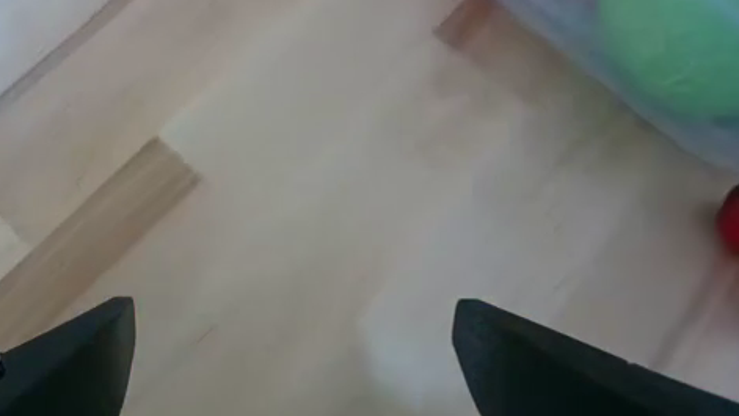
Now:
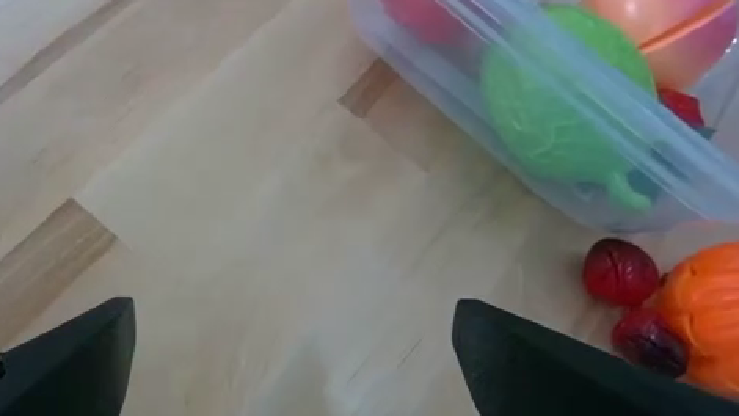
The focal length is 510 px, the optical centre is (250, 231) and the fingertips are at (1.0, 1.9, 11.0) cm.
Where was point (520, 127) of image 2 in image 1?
[650, 54]
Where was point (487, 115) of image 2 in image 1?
[607, 43]
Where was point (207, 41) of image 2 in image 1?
out of view
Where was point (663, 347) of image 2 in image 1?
out of view
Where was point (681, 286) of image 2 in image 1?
out of view
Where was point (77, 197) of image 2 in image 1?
[162, 135]
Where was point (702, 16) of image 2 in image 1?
out of view
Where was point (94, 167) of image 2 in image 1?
[176, 105]
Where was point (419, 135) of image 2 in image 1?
[526, 65]
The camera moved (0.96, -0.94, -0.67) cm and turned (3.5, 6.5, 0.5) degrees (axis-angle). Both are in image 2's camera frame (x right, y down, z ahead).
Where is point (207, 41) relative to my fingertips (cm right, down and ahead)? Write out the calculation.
Same point in image 1: out of view, so can't triangulate
Depth ≈ 20.2 cm
Right of the camera = (x - centre x) * depth / focal length = (207 - 250) * 20.2 / 510 = -1.7 cm
Down from the camera = (y - centre y) * depth / focal length = (41 - 231) * 20.2 / 510 = -7.5 cm
Offset = (right, down, depth) - fingertips = (-1.7, -7.5, 20.2) - (1.0, 1.9, 11.0) = (-2.7, -9.4, 9.2) cm
Is that point where the fingertips would close? no
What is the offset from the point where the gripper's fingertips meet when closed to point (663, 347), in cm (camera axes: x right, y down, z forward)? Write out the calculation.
Same point in image 1: out of view, so can't triangulate
Depth ≈ 16.7 cm
Right of the camera ≈ 13.7 cm
Down from the camera ≈ 3.8 cm
Offset = (right, down, depth) - fingertips = (13.7, 3.8, 16.7) - (1.0, 1.9, 11.0) = (12.7, 1.9, 5.7) cm
Is that point where the fingertips would close? no
